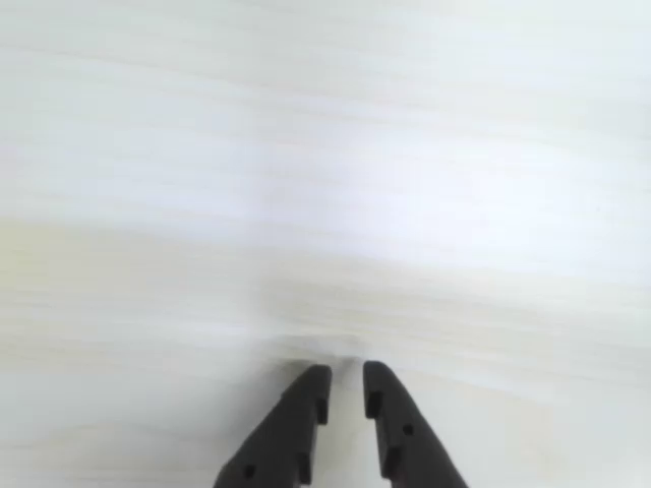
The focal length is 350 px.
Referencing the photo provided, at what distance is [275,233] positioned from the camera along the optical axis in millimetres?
126

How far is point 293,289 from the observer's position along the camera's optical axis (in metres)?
0.13

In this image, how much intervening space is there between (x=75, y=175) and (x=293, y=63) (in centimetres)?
8.6

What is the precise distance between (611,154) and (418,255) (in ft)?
0.27

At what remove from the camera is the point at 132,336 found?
5.01 inches

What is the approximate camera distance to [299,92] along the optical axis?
123 millimetres

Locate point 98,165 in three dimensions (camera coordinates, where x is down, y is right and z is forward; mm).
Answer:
(-36, -70, 125)

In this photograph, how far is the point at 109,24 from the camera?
12.3cm

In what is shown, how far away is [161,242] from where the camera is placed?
0.415ft

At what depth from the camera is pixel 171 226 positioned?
0.415ft

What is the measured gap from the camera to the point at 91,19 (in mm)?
123

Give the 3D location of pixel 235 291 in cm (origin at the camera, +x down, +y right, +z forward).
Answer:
(0.9, -2.2, 12.7)

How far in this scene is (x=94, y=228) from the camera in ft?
0.41

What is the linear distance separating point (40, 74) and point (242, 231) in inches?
3.51

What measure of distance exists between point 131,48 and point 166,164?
0.136ft

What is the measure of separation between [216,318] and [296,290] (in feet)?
0.10

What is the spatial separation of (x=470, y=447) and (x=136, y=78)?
18.0 centimetres

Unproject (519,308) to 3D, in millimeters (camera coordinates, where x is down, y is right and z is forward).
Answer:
(15, 80, 128)
